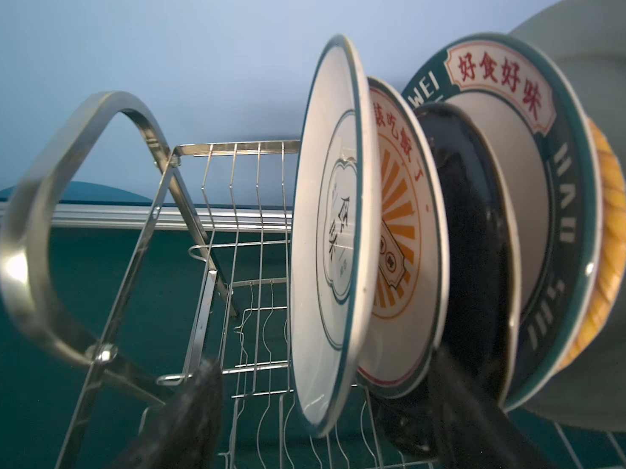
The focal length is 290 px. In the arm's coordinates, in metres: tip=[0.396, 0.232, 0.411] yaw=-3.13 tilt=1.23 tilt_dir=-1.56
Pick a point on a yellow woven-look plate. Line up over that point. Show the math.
Yellow woven-look plate: pixel (614, 236)
Spot straight below the gripper: (315, 415)
Gap right in the picture ≈ 0.120 m
Gap up in the picture ≈ 0.041 m
Picture right, in the arm's axes = (cos(yaw), sin(yaw)) = (cos(-3.13), sin(-3.13)) = (-1.000, -0.012)
Picture up, in the arm's axes = (-sin(yaw), cos(yaw)) = (0.012, -1.000)
Move = gap right · picture right + gap up · picture up = 0.120 · (-1.000, -0.012) + 0.041 · (0.012, -1.000) = (-0.120, -0.042) m
New position = tip + move = (0.396, 0.232) + (-0.120, -0.042) = (0.276, 0.190) m
Length of the move = √((-0.120)² + (-0.042)²) = 0.127 m
Already lined up (within 0.02 m)? 0.127 ≥ 0.02, so no
